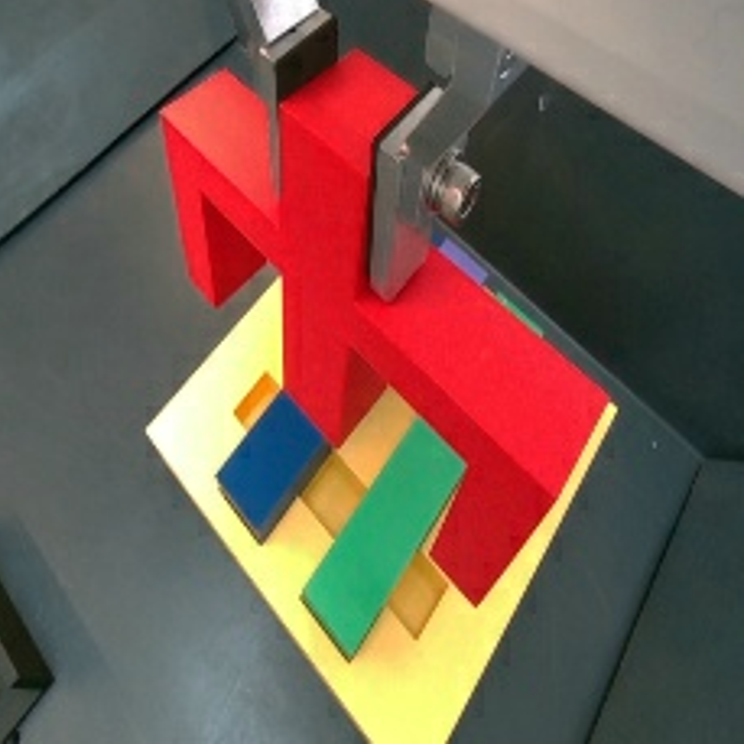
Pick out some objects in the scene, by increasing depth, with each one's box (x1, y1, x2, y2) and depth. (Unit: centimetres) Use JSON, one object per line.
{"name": "green block", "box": [302, 422, 465, 660], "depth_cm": 28.5}
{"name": "yellow board", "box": [146, 283, 617, 744], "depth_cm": 28.6}
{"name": "blue block", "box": [218, 393, 328, 543], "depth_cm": 30.8}
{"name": "blue block", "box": [439, 237, 487, 286], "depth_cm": 31.0}

